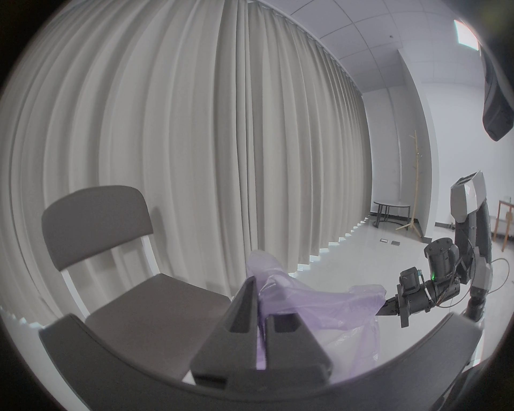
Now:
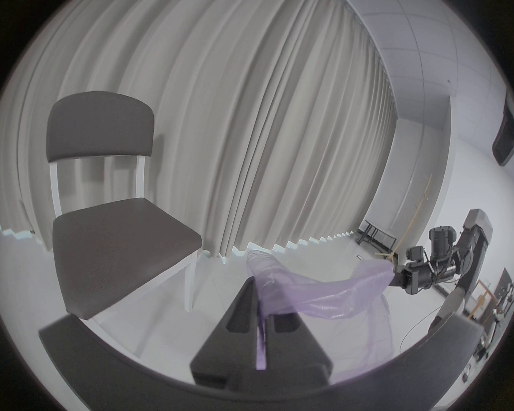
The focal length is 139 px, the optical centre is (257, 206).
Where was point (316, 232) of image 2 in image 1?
[333, 235]
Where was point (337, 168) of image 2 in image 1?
[328, 168]
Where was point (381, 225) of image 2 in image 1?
[390, 199]
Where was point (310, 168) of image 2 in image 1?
[304, 180]
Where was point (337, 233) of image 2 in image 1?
[353, 226]
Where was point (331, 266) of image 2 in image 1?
[360, 262]
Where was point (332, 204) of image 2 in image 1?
[337, 202]
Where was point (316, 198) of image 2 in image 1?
[320, 205]
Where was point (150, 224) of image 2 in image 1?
[177, 301]
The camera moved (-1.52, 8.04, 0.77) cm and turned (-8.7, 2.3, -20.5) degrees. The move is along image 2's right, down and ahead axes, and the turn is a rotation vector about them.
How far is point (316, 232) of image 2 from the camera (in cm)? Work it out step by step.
Match in image 1: (333, 235)
Lens distortion: too large to triangulate
Depth by eye ~ 163.7 cm
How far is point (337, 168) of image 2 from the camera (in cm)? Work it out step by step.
Match in image 1: (328, 168)
Lens distortion: too large to triangulate
Depth by eye ~ 126.9 cm
